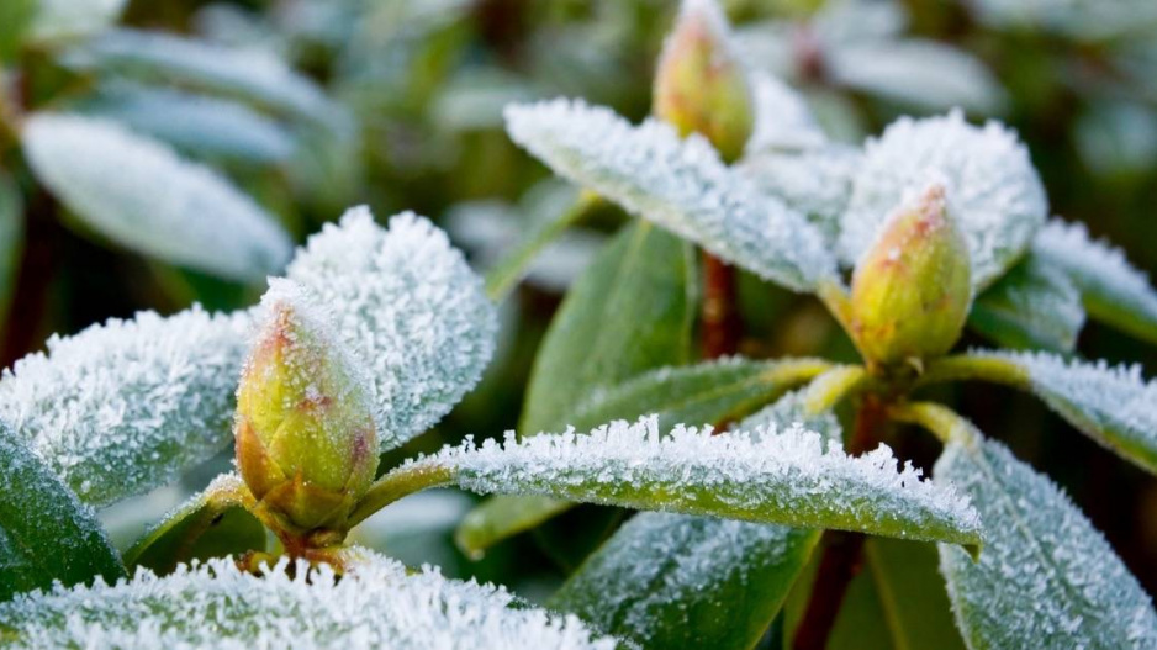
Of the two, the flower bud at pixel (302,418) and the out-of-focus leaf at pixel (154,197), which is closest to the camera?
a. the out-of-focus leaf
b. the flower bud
b.
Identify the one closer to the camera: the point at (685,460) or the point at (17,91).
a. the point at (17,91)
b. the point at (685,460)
b.
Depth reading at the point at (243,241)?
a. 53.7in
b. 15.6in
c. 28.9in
b.
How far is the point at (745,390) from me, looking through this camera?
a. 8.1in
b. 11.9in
b.
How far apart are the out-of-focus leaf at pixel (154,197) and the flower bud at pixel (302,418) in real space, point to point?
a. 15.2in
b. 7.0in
b.
